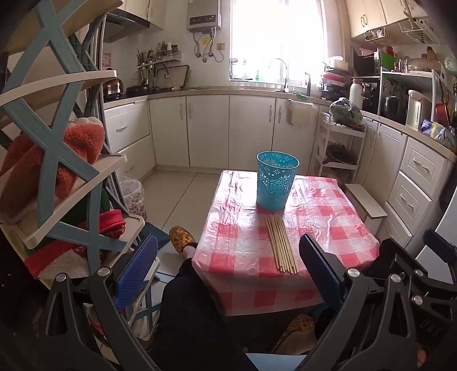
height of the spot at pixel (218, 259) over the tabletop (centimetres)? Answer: 0.0 centimeters
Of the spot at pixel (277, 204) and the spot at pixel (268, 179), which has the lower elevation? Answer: The spot at pixel (277, 204)
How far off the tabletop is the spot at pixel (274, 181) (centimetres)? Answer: 10.8 centimeters
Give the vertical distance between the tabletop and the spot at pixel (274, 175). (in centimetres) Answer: 12.5 centimeters
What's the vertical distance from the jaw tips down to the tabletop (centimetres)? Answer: 24.6 centimeters
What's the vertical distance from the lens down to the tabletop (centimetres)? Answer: 34.2 centimeters
